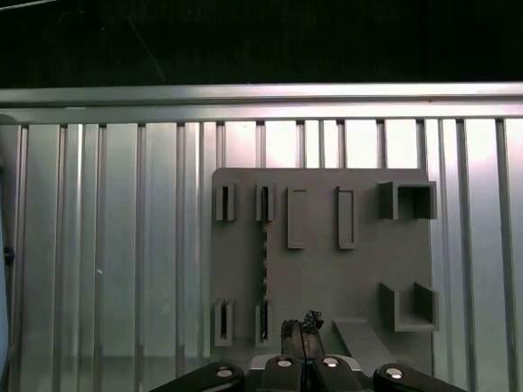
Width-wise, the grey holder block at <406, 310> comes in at 0.051 meters.
